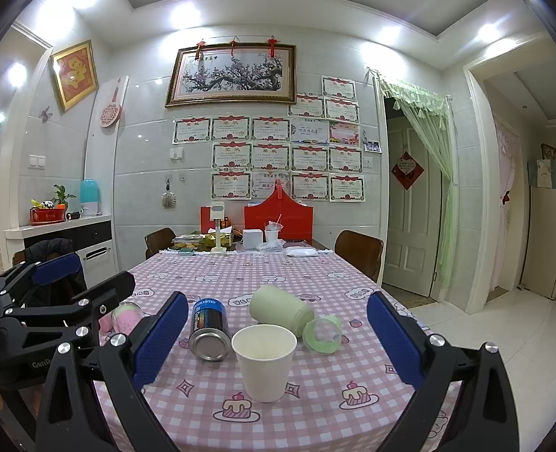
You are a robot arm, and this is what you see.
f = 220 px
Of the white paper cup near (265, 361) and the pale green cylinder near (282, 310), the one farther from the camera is the pale green cylinder.
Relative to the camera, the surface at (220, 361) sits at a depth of 0.29 m.
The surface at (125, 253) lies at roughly 1.45 m from the camera.
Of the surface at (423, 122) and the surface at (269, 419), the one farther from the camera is the surface at (423, 122).
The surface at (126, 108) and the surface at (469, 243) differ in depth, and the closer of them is the surface at (126, 108).
